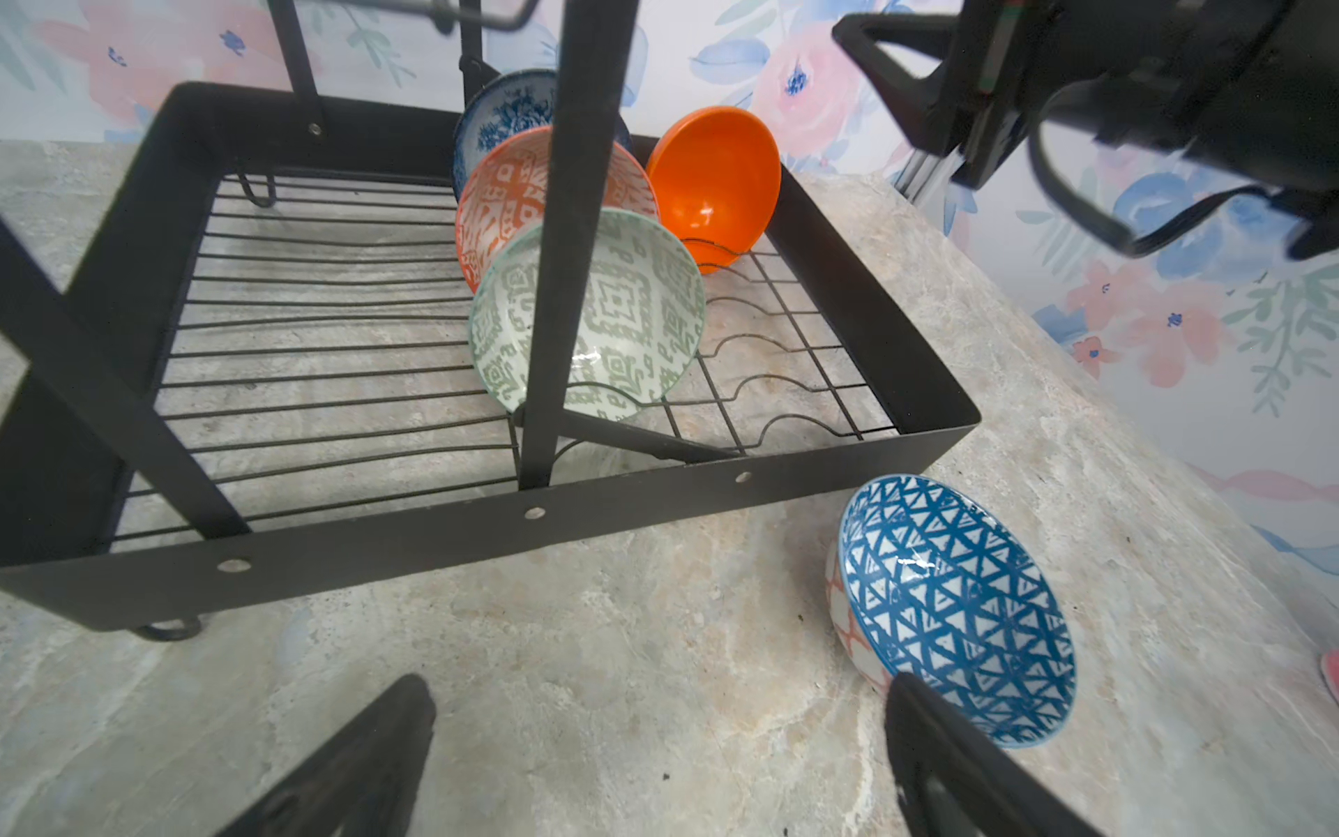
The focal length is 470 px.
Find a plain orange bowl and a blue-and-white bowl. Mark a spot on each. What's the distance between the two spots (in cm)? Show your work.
Plain orange bowl: pixel (713, 169), depth: about 36.1 cm
Blue-and-white bowl: pixel (955, 612), depth: about 25.8 cm
Offset across the image: about 30.6 cm
Depth offset = 36.1 - 25.8 = 10.3 cm
Straight-line distance = sqrt(offset across the image^2 + depth offset^2) = sqrt(30.6^2 + 10.3^2) = 32.3 cm
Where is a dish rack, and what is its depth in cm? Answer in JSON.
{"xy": [258, 440], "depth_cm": 23.2}
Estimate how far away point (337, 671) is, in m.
0.190
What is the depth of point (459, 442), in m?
0.258
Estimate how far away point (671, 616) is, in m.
0.235
